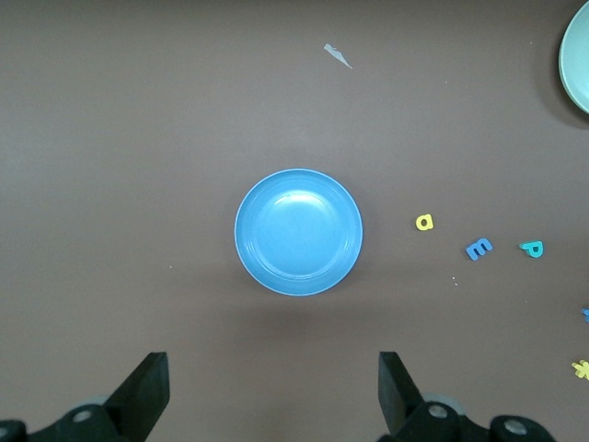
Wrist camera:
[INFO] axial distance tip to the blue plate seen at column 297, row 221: 40.8 cm
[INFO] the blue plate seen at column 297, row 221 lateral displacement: right: 1.0 cm
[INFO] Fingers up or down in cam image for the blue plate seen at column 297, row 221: up
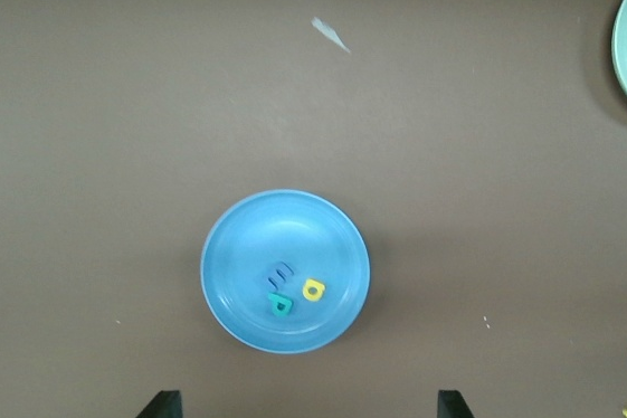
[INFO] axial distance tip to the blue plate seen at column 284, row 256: 36.3 cm
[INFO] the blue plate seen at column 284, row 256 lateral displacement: left: 5.6 cm
